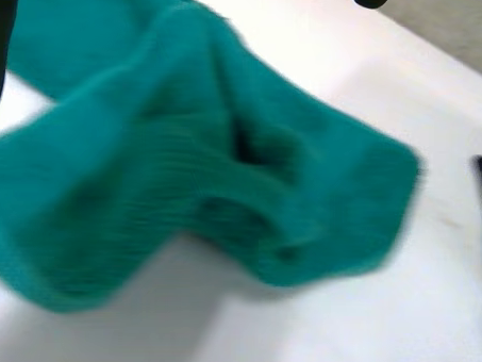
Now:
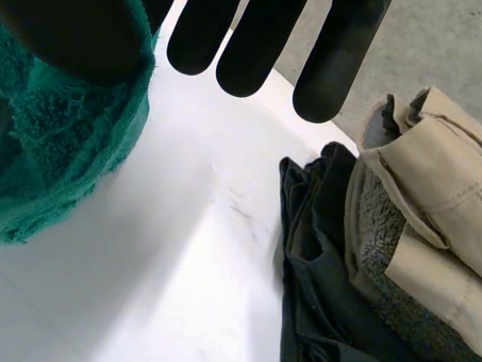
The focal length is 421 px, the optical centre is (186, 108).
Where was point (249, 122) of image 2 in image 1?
[432, 121]
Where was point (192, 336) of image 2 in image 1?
[435, 348]
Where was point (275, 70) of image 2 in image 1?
[441, 50]
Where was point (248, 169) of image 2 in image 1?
[444, 175]
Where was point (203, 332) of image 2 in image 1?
[444, 344]
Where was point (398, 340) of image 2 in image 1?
out of view
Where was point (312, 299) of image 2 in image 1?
out of view
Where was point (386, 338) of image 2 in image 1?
out of view
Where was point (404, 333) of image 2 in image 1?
out of view
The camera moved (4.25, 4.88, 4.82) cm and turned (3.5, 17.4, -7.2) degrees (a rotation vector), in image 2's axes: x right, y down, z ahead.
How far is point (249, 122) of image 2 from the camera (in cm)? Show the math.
In image 1: (432, 121)
Lens distortion: small
Corrected for the turn = (432, 121) rotated by (-3.5, -17.4, 7.2) degrees = (279, 164)
Shift in y = 164 − 122 = 42 px
Pixels from centre = 164 − 108 = 56 px
Depth = (focal length × move down − pixels from centre × move ahead) ÷ shift = (421 × 4.88 − 56 × 4.82) ÷ 42 = (2054.48 − 269.92) ÷ 42 = 1784.56 ÷ 42 = 42.5 cm
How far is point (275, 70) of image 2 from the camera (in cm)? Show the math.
In image 1: (441, 50)
Lens distortion: small
Corrected for the turn = (441, 50) rotated by (-3.5, -17.4, 7.2) degrees = (292, 102)
Shift in y = 102 − 70 = 32 px
Pixels from centre = 102 − 108 = -6 px
Depth = (focal length × move down − pixels from centre × move ahead) ÷ shift = (421 × 4.88 − (-6) × 4.82) ÷ 32 = (2054.48 − (-28.92)) ÷ 32 = 2083.4 ÷ 32 = 65.1 cm
